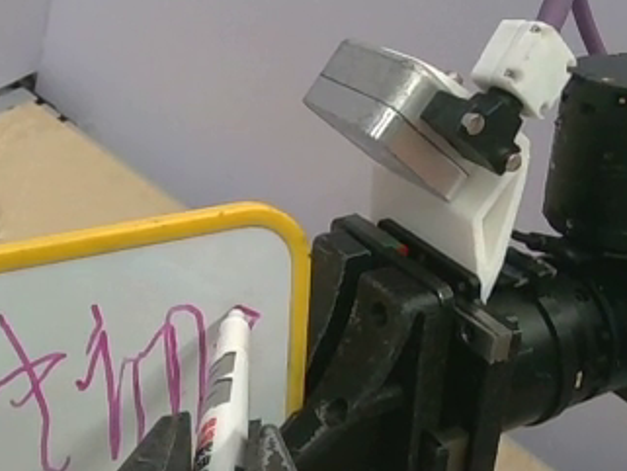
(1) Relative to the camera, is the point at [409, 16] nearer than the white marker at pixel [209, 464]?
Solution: no
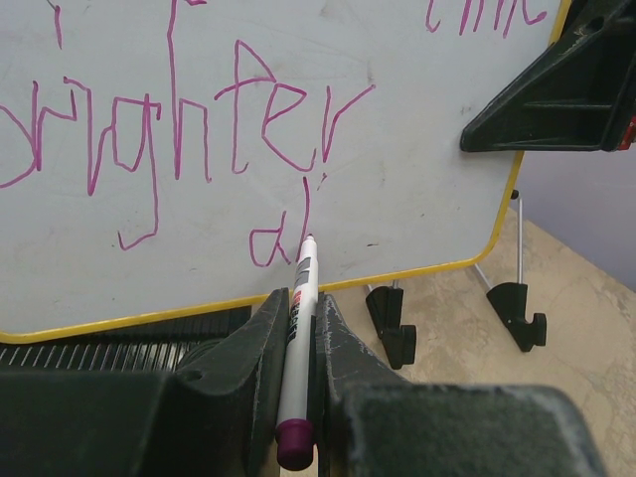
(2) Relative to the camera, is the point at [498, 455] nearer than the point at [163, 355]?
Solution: yes
